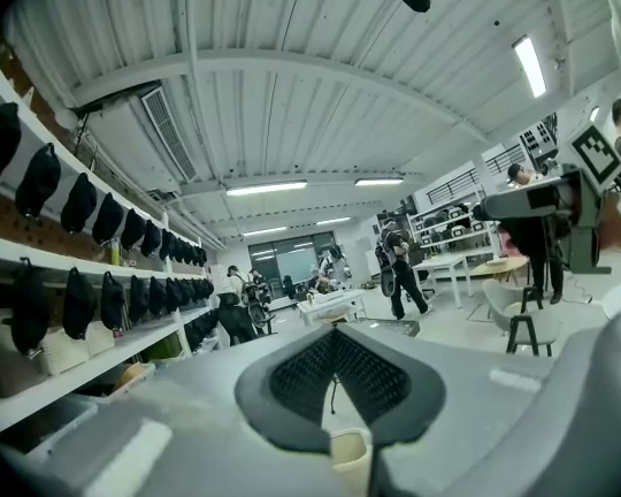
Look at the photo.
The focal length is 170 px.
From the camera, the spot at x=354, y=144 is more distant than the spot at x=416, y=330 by 1.29 metres.
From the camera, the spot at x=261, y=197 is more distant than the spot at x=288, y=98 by 2.09 metres.
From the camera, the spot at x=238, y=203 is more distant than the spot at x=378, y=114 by 1.79 metres.
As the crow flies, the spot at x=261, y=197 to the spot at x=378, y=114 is 2.65 metres.
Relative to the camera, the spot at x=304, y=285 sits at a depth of 5.66 metres.
